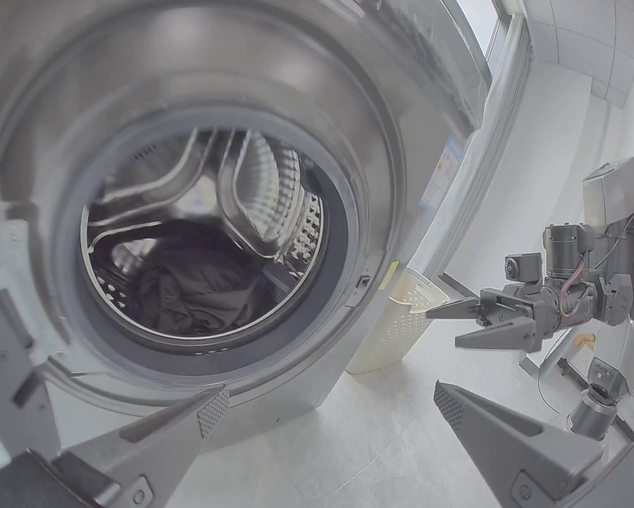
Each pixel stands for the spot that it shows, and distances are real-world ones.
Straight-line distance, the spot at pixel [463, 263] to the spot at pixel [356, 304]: 230cm.
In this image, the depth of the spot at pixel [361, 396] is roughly 63cm.
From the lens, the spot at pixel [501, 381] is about 88cm away.
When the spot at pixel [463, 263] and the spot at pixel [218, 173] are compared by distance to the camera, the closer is the spot at pixel [218, 173].
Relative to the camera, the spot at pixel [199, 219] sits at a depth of 41cm.
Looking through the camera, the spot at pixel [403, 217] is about 29cm away.
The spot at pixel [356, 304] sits 34cm from the camera.
